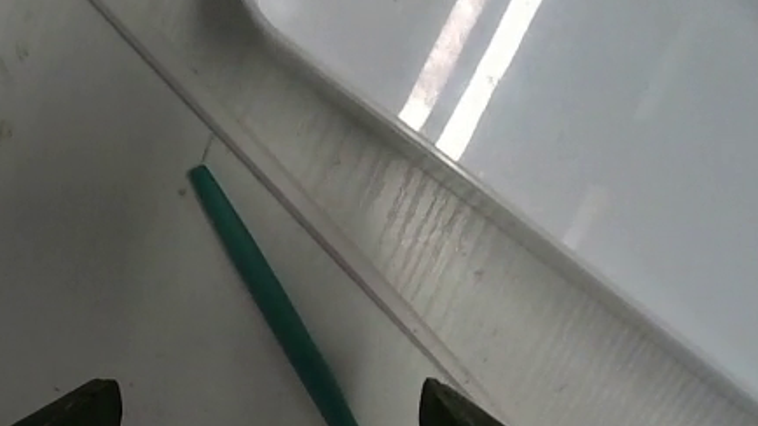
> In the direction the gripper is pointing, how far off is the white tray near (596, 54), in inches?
3.1in.
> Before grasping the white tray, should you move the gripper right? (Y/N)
Y.
